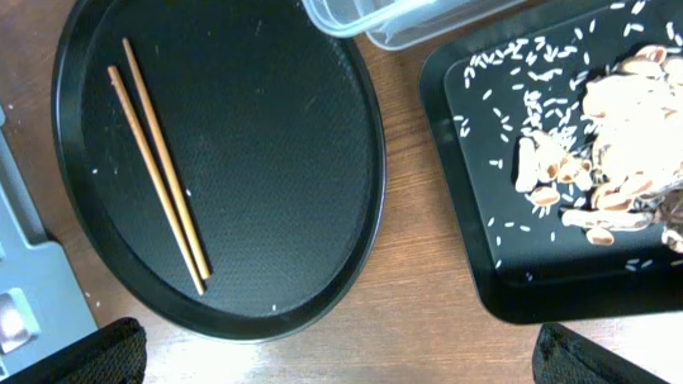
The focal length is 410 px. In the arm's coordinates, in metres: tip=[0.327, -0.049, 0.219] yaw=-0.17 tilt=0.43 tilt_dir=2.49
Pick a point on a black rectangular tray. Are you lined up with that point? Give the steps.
Black rectangular tray: at (548, 280)
Going straight down, the gripper lands at: (451, 179)
Offset right in the picture ≈ 0.069 m
Offset up in the picture ≈ -0.072 m
Picture right, in the arm's axes = (cos(yaw), sin(yaw)) = (cos(-0.17), sin(-0.17)) = (0.986, -0.169)
Picture up, in the arm's axes = (-sin(yaw), cos(yaw)) = (0.169, 0.986)
Move = offset right × picture right + offset up × picture up = 0.069 × (0.986, -0.169) + (-0.072) × (0.169, 0.986) = (0.056, -0.083) m
New position = tip + move = (0.327, -0.049) + (0.056, -0.083) = (0.383, -0.132) m
Distance to move = √(0.056² + (-0.083)²) = 0.100 m
Lined up (within 0.02 m)? 0.100 ≥ 0.02, so no
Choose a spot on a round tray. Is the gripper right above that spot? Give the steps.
Round tray: at (260, 85)
Going straight down, the gripper lands at: (451, 179)
Offset right in the picture ≈ -0.161 m
Offset up in the picture ≈ 0.063 m
Picture right, in the arm's axes = (cos(yaw), sin(yaw)) = (cos(-0.17), sin(-0.17)) = (0.986, -0.169)
Picture up, in the arm's axes = (-sin(yaw), cos(yaw)) = (0.169, 0.986)
Move = offset right × picture right + offset up × picture up = -0.161 × (0.986, -0.169) + 0.063 × (0.169, 0.986) = (-0.148, 0.089) m
New position = tip + move = (0.327, -0.049) + (-0.148, 0.089) = (0.179, 0.040) m
Distance to move = √((-0.148)² + 0.089²) = 0.173 m
Lined up (within 0.02 m)? 0.173 ≥ 0.02, so no
